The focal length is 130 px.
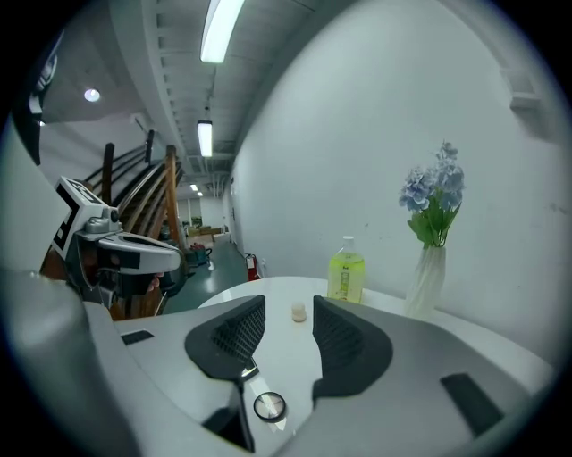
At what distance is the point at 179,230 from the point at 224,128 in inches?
83.89

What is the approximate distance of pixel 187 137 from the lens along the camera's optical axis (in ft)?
6.459

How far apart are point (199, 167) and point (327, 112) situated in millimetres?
4198

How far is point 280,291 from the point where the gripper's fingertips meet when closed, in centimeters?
40.1

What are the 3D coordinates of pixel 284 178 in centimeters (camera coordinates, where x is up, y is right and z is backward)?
(38.3, -4.6, -95.0)

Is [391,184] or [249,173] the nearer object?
[391,184]

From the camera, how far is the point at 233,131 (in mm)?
2186

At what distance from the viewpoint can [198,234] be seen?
400.1 centimetres

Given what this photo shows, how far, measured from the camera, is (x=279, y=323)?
0.321m

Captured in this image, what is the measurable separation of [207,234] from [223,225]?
2.051ft

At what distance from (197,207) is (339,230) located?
4.750 meters

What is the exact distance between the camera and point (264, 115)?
114.8cm

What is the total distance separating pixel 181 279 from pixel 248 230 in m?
1.402

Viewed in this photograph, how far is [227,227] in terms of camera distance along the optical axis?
434.6cm

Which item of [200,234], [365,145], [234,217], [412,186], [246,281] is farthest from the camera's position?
[200,234]

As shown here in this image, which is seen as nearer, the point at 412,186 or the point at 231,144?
the point at 412,186

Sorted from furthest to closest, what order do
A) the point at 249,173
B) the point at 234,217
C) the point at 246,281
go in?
the point at 234,217, the point at 246,281, the point at 249,173

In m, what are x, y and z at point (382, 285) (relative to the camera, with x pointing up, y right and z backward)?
(-0.193, 0.328, -0.420)

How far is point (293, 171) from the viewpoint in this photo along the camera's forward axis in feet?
2.750

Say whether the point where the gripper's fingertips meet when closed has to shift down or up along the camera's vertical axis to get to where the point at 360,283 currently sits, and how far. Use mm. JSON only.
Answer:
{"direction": "down", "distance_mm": 83}

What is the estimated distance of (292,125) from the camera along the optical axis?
771mm

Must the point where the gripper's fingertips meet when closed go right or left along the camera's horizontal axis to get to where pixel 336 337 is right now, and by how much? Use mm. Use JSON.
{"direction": "right", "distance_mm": 38}

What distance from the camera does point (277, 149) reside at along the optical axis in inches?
39.05

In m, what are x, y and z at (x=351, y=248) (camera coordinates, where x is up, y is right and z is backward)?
(-0.045, 0.160, -0.342)

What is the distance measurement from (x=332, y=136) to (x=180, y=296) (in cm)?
243.1

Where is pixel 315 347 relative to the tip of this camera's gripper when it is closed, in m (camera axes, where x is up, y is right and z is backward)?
(-0.201, 0.061, -0.136)

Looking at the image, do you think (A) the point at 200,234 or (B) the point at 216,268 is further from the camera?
(A) the point at 200,234
